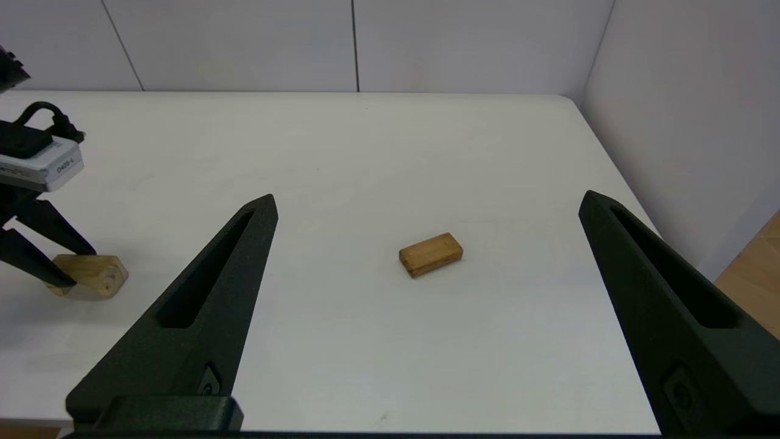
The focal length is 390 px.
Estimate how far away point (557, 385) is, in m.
0.313
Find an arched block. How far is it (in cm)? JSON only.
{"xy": [91, 274], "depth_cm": 36.3}
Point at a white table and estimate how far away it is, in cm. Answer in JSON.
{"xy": [365, 152], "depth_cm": 58.3}
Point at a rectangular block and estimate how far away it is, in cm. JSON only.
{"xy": [431, 255], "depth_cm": 40.0}
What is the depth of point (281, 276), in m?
0.402
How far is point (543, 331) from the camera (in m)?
0.351
